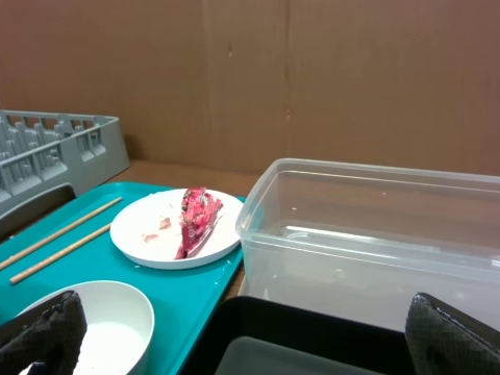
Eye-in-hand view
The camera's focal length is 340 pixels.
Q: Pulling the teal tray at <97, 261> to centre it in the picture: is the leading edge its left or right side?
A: Right
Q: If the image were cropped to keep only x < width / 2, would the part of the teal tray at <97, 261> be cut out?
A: No
